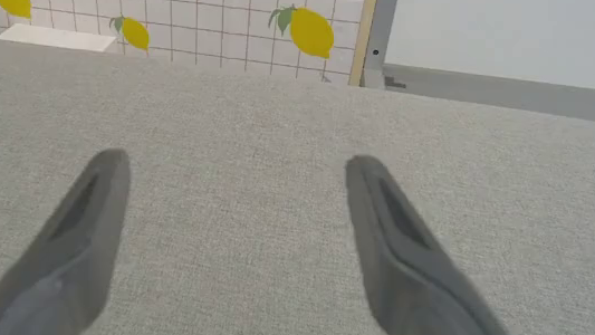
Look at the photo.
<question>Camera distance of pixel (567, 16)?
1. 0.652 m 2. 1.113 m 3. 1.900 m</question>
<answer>2</answer>
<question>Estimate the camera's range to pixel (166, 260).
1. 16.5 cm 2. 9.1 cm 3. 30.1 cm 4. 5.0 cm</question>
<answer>3</answer>
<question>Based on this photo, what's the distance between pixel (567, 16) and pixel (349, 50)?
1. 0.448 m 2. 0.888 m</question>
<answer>1</answer>
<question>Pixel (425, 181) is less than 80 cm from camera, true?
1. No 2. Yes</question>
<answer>2</answer>
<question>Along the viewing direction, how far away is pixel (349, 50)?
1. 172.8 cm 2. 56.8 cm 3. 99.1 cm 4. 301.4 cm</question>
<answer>3</answer>
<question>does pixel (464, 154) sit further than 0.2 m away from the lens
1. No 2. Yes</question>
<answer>2</answer>
